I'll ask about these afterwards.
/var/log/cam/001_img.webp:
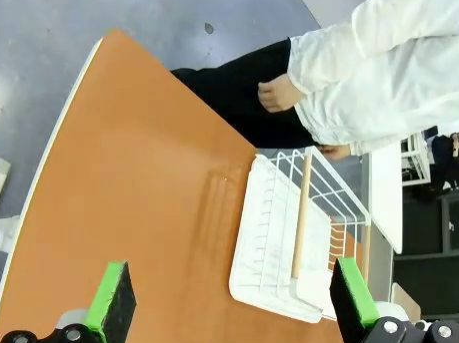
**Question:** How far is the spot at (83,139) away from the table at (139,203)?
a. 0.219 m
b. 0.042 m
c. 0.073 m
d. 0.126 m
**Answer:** d

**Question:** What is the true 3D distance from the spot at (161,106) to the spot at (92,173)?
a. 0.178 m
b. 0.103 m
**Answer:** a

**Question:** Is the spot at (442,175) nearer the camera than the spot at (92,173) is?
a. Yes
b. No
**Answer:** b

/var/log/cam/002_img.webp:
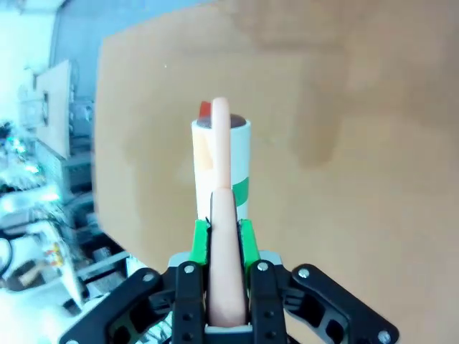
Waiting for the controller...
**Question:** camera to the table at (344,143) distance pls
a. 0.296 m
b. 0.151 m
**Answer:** a

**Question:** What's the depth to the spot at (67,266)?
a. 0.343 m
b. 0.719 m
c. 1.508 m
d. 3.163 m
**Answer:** c

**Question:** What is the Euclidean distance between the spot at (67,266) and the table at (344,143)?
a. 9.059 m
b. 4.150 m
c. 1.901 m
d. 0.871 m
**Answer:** c

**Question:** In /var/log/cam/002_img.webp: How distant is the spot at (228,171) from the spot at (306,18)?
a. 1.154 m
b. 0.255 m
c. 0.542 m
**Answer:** b

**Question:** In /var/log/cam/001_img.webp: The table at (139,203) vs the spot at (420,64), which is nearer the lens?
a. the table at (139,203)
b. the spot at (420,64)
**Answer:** a

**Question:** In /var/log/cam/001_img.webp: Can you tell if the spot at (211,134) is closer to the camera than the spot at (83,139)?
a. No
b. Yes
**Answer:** a

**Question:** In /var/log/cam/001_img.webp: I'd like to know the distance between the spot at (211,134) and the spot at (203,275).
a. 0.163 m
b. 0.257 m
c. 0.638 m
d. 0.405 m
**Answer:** b

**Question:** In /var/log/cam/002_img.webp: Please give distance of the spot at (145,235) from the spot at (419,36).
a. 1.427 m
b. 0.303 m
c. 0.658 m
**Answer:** c

